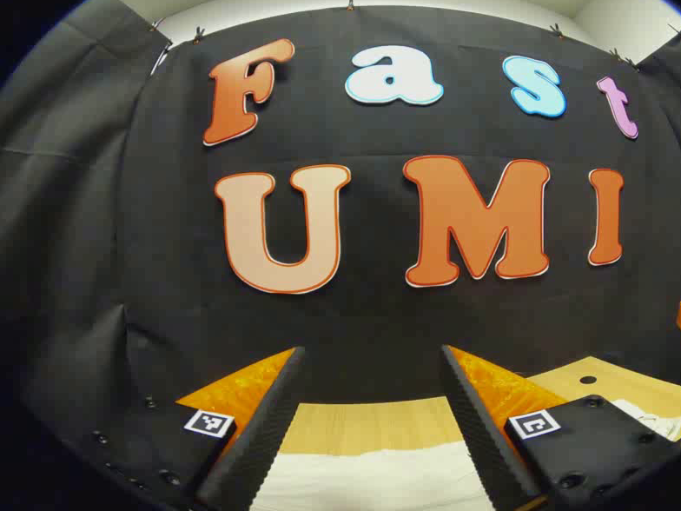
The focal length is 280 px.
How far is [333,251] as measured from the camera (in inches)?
23.88

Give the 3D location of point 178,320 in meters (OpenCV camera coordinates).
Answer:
(-0.455, 0.208, 0.663)

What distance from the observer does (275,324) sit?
662 millimetres

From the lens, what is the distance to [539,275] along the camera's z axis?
55.5 cm

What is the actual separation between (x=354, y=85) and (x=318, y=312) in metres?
0.634

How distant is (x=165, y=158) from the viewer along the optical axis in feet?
2.108

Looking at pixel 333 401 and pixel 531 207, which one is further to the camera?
pixel 333 401

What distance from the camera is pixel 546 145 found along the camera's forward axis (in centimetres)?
51.2

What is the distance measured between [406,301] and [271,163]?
1.585 ft

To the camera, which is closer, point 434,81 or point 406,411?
point 434,81

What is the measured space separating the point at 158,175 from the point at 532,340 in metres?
1.154

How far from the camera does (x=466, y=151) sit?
543mm

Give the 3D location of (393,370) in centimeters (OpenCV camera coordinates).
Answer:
(12.8, 33.6, 64.5)

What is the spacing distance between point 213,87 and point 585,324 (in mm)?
1402

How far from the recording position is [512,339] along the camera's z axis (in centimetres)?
59.4

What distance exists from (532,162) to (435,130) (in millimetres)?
258

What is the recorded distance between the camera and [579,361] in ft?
1.994

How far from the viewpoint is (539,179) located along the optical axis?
1.694 ft

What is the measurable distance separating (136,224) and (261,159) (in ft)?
1.362

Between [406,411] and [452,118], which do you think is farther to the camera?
[406,411]

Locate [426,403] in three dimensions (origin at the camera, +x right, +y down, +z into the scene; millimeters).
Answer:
(234, 495, 675)
